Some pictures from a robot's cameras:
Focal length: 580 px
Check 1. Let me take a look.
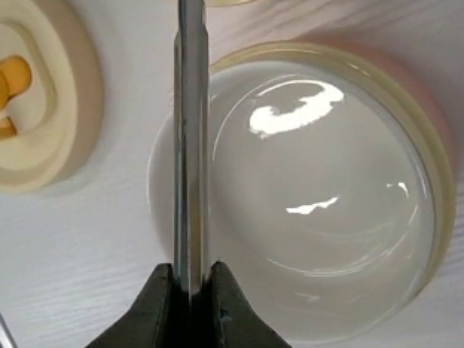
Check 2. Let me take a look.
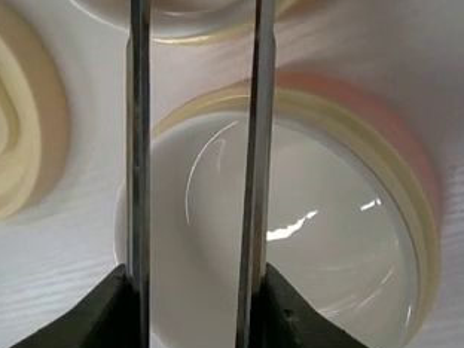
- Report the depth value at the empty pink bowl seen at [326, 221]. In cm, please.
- 22.9 centimeters
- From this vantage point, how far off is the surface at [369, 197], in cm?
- 22.2 centimeters
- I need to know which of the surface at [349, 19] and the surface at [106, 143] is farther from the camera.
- The surface at [106, 143]
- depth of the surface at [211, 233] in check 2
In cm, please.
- 24.7 centimeters
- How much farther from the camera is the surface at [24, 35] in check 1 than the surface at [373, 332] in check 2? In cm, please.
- 7.8 centimeters
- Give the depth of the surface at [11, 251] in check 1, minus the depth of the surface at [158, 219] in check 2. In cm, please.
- 12.5 centimeters
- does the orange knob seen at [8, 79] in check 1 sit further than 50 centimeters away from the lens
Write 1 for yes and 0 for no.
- 0
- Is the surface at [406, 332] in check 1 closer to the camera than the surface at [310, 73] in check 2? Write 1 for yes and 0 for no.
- 0
